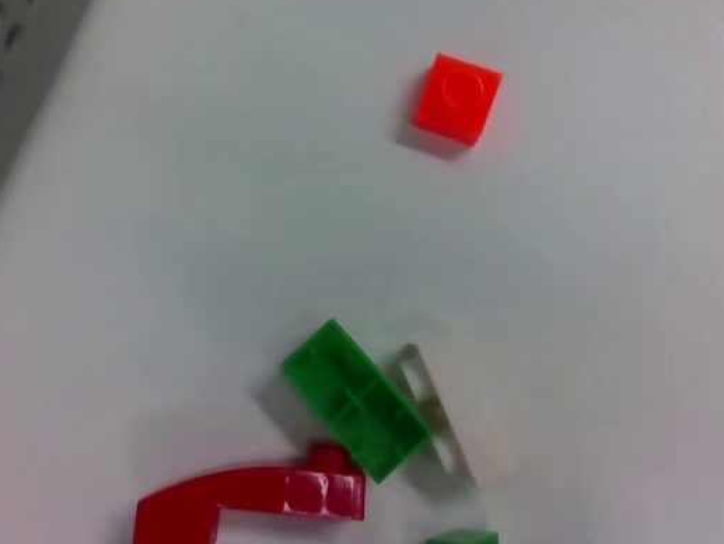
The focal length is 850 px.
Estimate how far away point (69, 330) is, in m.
0.198
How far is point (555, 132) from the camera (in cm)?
19.8
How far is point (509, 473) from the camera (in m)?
0.179
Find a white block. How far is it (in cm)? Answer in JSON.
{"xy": [467, 411], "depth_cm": 17.7}
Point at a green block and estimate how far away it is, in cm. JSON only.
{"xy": [354, 401], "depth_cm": 18.2}
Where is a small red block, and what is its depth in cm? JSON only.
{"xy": [458, 96], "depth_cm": 19.2}
